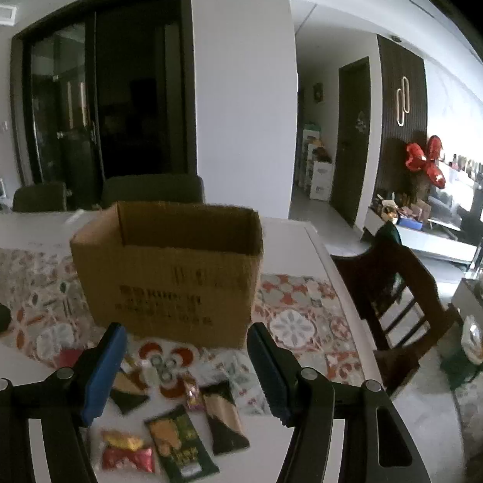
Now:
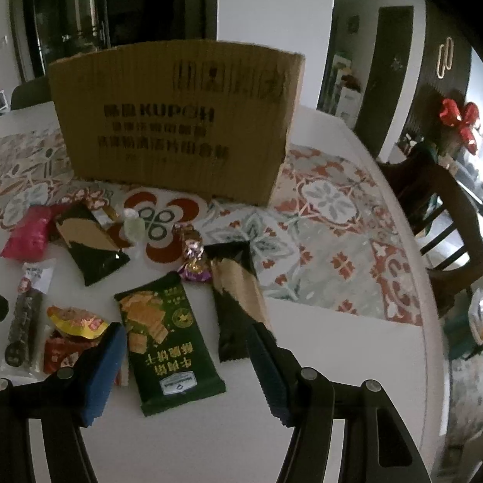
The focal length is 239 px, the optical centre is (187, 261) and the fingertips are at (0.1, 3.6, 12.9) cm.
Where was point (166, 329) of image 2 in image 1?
[180, 441]
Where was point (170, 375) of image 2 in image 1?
[185, 465]
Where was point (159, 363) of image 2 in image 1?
[178, 459]
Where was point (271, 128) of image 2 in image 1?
[240, 307]
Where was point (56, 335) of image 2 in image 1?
[109, 447]
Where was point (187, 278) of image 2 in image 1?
[190, 408]
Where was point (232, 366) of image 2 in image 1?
[222, 456]
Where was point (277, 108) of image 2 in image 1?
[243, 294]
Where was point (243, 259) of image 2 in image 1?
[225, 394]
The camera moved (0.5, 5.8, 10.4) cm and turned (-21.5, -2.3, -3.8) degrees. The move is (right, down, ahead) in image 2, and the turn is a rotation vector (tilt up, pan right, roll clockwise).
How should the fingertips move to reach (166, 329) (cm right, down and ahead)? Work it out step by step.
Same point in image 1: (180, 441)
Lens distortion: too large to triangulate
Estimated depth ≈ 14.4 cm
Right of the camera = (x - centre x) · depth / focal length = (166 - 187) · 14.4 / 239 = -1.3 cm
Down from the camera = (y - centre y) · depth / focal length = (329 - 261) · 14.4 / 239 = 4.1 cm
From the fingertips = (right, down, depth) - fingertips = (-1.3, 4.1, 14.4) - (0.1, 3.6, 12.9) = (-1.4, 0.5, 1.5) cm
Would the fingertips close on that exact spot? maybe
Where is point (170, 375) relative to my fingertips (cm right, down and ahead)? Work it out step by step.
Same point in image 1: (185, 465)
Lens distortion: too large to triangulate
Estimated depth ≈ 12.7 cm
Right of the camera ≈ -1.0 cm
Down from the camera ≈ 6.6 cm
From the fingertips = (right, down, depth) - fingertips = (-1.0, 6.6, 12.7) - (0.1, 3.6, 12.9) = (-1.1, 3.0, -0.2) cm
Would the fingertips close on that exact spot? no
